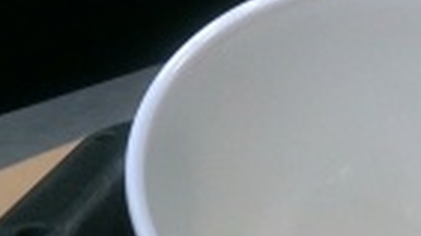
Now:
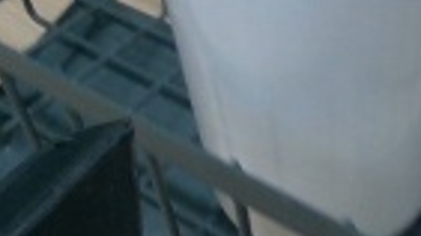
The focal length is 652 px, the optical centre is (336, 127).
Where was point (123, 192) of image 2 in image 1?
on the gripper
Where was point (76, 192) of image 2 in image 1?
on the gripper
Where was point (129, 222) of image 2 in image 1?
on the gripper
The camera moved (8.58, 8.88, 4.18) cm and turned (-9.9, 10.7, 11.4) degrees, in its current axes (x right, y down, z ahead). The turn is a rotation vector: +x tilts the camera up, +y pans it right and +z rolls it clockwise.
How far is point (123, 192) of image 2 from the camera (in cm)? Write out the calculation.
Match in image 1: it moves with the camera, so can't triangulate
Estimated depth ≈ 8.5 cm
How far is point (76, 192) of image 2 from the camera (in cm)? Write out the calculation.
Match in image 1: it moves with the camera, so can't triangulate
Estimated depth ≈ 7.3 cm
